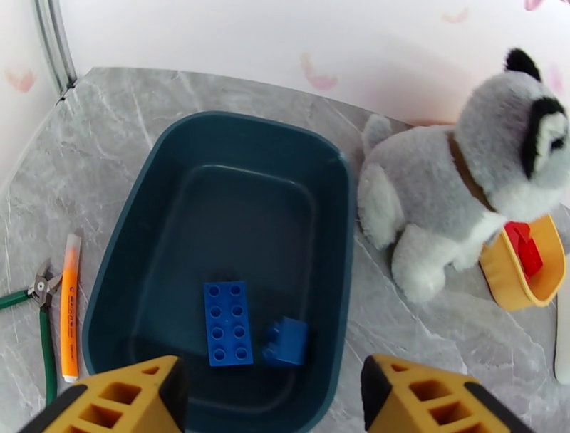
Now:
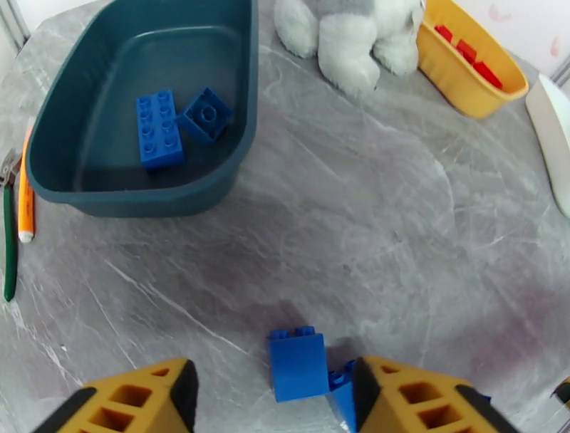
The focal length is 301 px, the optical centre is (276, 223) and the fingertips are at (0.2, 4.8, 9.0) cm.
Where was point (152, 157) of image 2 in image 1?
[222, 364]
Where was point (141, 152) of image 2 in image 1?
[210, 356]
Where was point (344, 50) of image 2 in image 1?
[423, 266]
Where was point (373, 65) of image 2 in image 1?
[442, 276]
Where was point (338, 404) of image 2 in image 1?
out of view
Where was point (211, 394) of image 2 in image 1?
out of view
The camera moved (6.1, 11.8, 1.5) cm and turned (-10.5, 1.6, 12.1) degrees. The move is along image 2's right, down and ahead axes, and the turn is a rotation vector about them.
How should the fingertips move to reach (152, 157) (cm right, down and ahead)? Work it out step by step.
Match in image 1: (222, 364)
Lens distortion: too large to triangulate
Depth by eye ≈ 19.5 cm
Right of the camera ≈ -8.7 cm
Down from the camera ≈ -4.6 cm
From the fingertips = (right, down, depth) − fingertips = (-8.7, -4.6, 19.5) − (0.2, 4.8, 9.0) = (-8.9, -9.4, 10.5) cm
If I closed now, would that point be between the fingertips? no
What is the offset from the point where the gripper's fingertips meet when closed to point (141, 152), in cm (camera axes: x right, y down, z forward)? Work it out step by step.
Match in image 1: (210, 356)
Lens distortion: too large to triangulate
Depth by eye ≈ 19.7 cm
Right of the camera ≈ -9.8 cm
Down from the camera ≈ -5.1 cm
From the fingertips = (right, down, depth) − fingertips = (-9.8, -5.1, 19.7) − (0.2, 4.8, 9.0) = (-10.0, -9.9, 10.7) cm
If I closed now, would that point be between the fingertips? no
